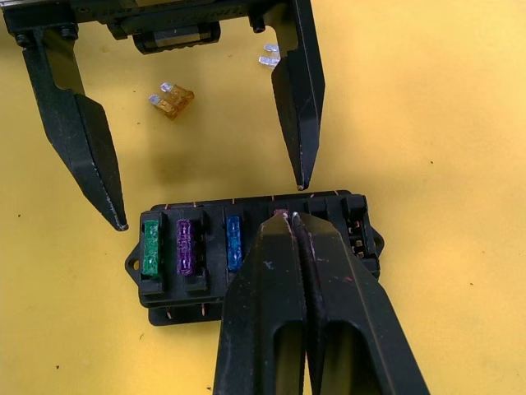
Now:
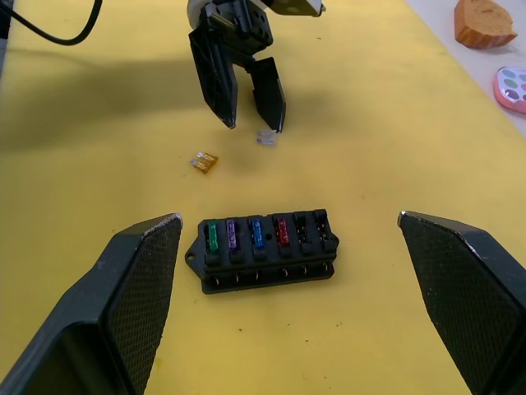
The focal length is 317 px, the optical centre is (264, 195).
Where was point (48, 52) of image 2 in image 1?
out of view
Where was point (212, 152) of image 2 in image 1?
[185, 84]
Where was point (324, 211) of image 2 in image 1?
[362, 199]
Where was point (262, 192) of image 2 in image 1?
[261, 152]
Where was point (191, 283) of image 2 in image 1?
[137, 305]
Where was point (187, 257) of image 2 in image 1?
[130, 265]
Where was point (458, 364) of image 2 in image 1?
on the gripper
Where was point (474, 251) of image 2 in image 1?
on the gripper
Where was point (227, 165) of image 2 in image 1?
[207, 106]
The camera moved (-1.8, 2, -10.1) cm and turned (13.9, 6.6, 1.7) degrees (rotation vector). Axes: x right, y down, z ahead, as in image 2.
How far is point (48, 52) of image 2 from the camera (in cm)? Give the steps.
Same point in image 1: out of view, so can't triangulate
Estimated depth ≈ 30.8 cm
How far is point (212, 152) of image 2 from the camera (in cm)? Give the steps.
Same point in image 1: (185, 84)
Lens distortion: small
With the camera's turn undone = (185, 84) rotated by (-13.9, -6.6, -1.7) degrees = (148, 166)
Shift in x = 148 − 212 = -64 px
Pixels from centre = 148 − 264 = -116 px
Depth = (focal length × move right − pixels from centre × move ahead) / shift = (317 × (-1.8) − (-116) × (-10.1)) / (-64) = (-570.6 − 1171.6) / (-64) = -1742.2 / (-64) = 27.2 cm
